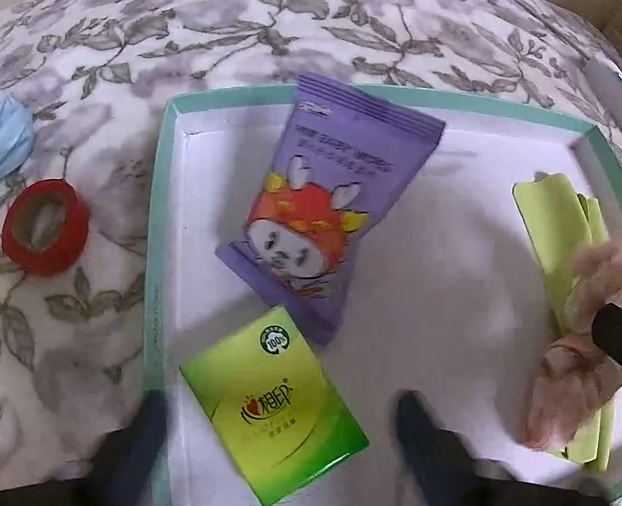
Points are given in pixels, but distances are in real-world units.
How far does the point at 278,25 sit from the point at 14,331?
11.03 inches

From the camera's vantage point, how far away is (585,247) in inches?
6.18

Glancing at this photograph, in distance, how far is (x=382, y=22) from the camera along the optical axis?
0.272 meters

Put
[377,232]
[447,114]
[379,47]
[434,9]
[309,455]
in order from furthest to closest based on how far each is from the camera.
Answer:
[434,9] → [379,47] → [447,114] → [377,232] → [309,455]

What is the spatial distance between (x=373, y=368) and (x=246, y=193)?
0.105 meters

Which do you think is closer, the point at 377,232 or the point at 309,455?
the point at 309,455

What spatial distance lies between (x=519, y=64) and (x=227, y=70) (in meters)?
0.256

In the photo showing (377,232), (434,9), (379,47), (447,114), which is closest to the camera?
(377,232)

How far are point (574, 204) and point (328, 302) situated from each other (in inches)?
6.67

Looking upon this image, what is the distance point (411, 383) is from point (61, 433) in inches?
6.58

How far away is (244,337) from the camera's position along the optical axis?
5.27 inches

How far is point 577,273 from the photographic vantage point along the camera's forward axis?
0.152m

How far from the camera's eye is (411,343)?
16.2cm

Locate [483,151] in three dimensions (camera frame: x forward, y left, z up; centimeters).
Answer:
(21.5, -11.0, 6.6)

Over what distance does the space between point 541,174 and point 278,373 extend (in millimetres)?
213

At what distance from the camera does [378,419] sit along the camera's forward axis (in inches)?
5.81

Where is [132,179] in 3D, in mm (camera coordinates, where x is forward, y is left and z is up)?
(191, 99, 44)

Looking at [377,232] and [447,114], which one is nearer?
[377,232]

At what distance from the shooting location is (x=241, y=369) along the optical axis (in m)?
0.129

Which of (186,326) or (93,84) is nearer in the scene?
(186,326)

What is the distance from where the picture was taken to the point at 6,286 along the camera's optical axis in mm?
160

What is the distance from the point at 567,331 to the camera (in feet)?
0.516

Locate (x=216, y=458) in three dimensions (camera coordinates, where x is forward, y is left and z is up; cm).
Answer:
(13.6, 3.9, -8.6)
